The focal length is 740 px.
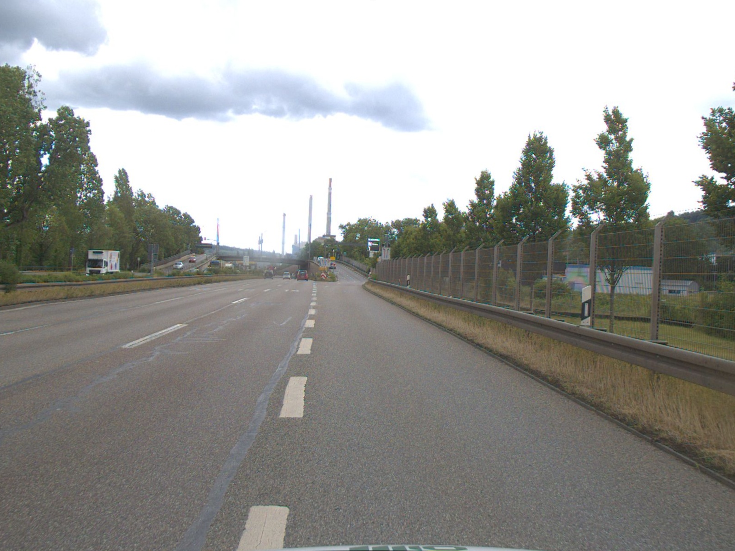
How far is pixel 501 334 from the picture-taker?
15.6m

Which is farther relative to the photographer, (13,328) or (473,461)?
(13,328)

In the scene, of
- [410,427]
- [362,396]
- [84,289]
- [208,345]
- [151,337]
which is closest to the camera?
[410,427]

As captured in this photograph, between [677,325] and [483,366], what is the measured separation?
3394 millimetres

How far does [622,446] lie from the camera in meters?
6.64

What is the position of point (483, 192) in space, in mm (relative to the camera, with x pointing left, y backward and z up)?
(-5613, -35794, 3838)

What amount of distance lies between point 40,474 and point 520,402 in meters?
5.36

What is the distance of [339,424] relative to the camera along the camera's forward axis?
7.48 metres

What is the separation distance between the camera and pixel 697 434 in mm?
6574

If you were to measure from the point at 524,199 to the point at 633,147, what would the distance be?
7403 mm

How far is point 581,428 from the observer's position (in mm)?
7321

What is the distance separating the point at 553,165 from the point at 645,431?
22237 mm

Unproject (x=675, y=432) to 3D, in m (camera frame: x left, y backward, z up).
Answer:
(-2.80, -6.75, -1.36)

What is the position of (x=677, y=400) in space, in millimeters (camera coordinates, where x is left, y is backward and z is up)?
(-3218, -7704, -1236)

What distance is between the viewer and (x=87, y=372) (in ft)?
35.7

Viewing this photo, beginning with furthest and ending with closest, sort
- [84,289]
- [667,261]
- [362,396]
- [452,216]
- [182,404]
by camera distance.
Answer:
1. [452,216]
2. [84,289]
3. [667,261]
4. [362,396]
5. [182,404]

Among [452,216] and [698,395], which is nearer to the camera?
[698,395]

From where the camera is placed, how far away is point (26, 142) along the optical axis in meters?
75.9

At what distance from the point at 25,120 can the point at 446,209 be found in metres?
51.7

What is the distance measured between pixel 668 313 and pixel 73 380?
811cm

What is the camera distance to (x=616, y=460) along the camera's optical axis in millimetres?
6117

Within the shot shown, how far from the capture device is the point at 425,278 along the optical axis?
3533cm

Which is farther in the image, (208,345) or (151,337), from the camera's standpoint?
(151,337)
